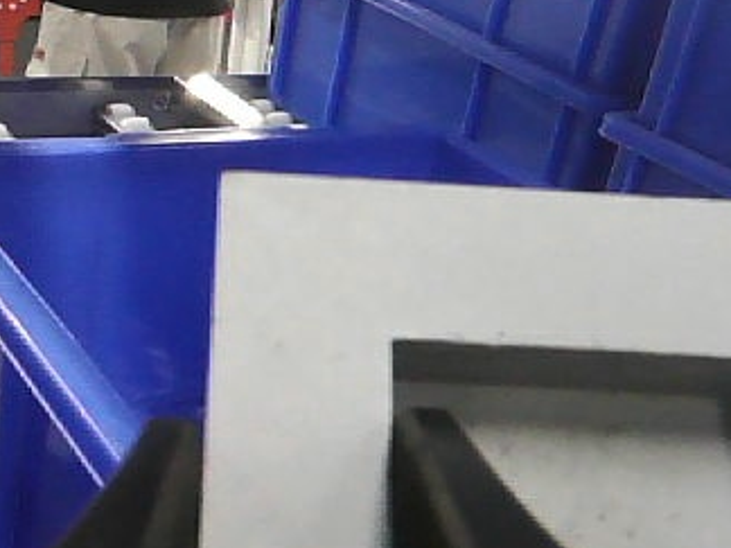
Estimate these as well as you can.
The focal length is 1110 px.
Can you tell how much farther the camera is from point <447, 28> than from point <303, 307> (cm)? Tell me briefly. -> 83.1 centimeters more distance.
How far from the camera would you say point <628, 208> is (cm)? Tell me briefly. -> Maybe 13.9 centimeters.
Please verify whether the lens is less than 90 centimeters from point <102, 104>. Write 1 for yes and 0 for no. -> 0
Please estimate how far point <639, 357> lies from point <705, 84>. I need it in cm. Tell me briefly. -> About 67.2 centimeters.
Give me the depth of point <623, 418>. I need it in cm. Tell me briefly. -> I'd estimate 14.0 centimeters.
